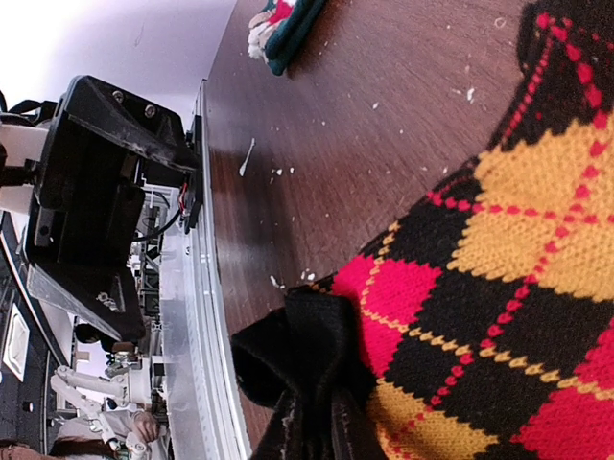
From the lens, the spot at (421, 253) is about 7 cm away.
The z-distance from the camera to the spot at (347, 361) is 9 cm.
The spot at (98, 308) is at a depth of 13 cm.
Out of the spot at (180, 327) and the spot at (229, 313), the one further from the camera is the spot at (180, 327).
